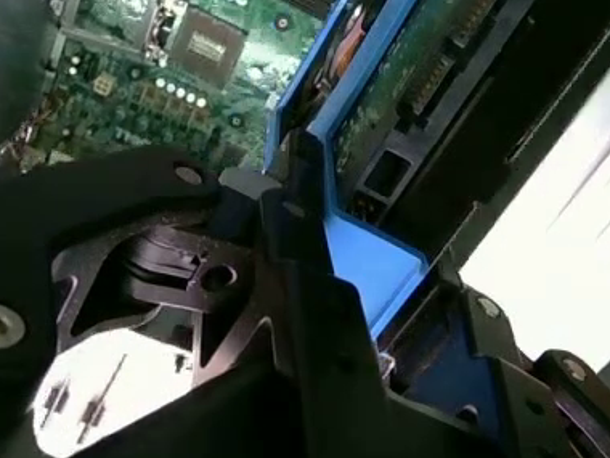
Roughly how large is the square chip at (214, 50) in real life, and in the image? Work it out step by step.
Real span: about 4.2 cm
Edge pixels: (177, 34), (237, 61)
Span in the image = sqrt((237 - 177)^2 + (61 - 34)^2) = 66 px
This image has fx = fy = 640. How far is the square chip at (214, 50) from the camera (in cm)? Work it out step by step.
Distance = focal length * real span / span in the image = 640 * 4.2 / 66 = 40.7 cm
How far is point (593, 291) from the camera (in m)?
0.532
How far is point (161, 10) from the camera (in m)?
0.404
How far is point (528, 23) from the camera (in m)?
0.122
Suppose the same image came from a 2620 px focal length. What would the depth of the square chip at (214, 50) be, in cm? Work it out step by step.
Distance = focal length * real span / span in the image = 2620 * 4.2 / 66 = 166.7 cm
